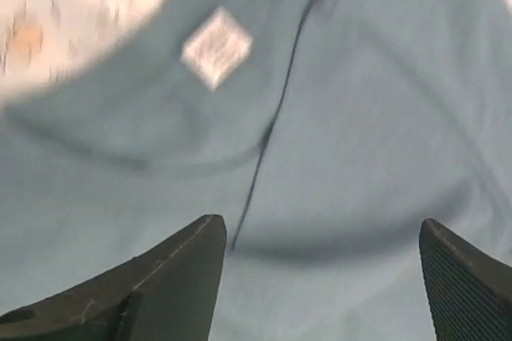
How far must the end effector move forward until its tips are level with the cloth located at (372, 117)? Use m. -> roughly 0.117 metres
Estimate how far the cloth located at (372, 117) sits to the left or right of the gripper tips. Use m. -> right: 0.029 metres
